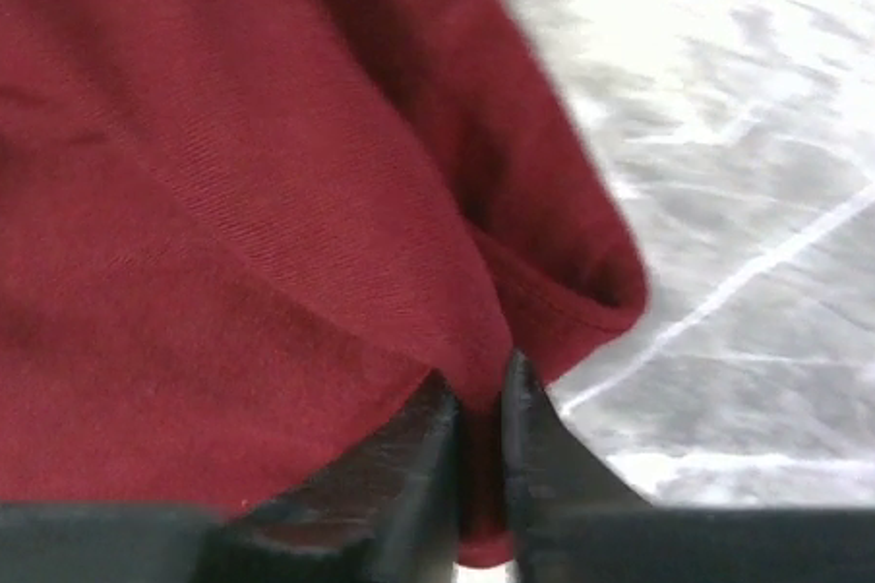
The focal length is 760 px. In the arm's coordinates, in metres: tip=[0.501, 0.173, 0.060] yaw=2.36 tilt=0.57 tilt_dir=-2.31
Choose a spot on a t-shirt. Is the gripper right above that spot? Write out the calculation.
T-shirt: at (132, 167)
Spot straight below the gripper: (492, 336)
Offset right in the image ≈ -0.079 m
Offset up in the image ≈ 0.036 m
Image right, in the arm's axes = (cos(yaw), sin(yaw)) = (cos(2.36), sin(2.36)) = (-0.710, 0.704)
Image up, in the arm's axes = (-sin(yaw), cos(yaw)) = (-0.704, -0.710)
Move = offset right × image right + offset up × image up = -0.079 × (-0.710, 0.704) + 0.036 × (-0.704, -0.710) = (0.031, -0.081) m
New position = tip + move = (0.501, 0.173) + (0.031, -0.081) = (0.532, 0.092) m
Distance to move = √(0.031² + (-0.081)²) = 0.087 m
Lined up (within 0.02 m)? 0.087 ≥ 0.02, so no
